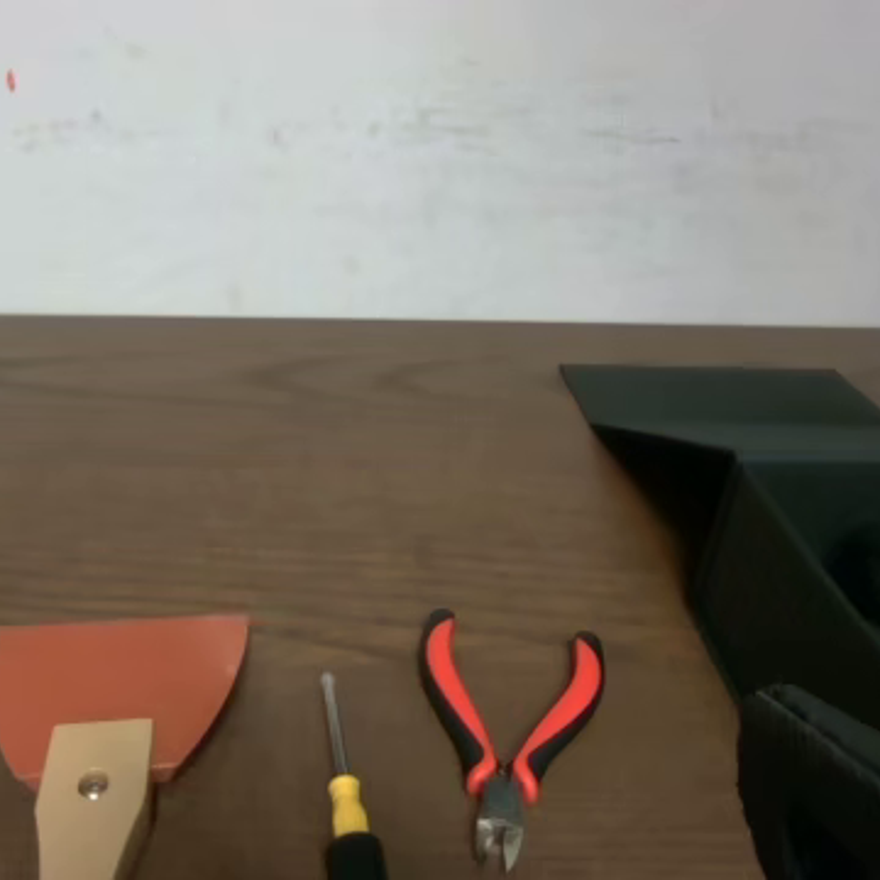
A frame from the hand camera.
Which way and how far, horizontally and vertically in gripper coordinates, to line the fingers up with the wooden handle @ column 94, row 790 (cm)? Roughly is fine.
Move 9 cm left and 14 cm down.

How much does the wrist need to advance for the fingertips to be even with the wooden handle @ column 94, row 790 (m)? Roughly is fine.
About 0.11 m along the axis.

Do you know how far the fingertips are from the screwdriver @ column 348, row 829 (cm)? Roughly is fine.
I'd put it at 18 cm.

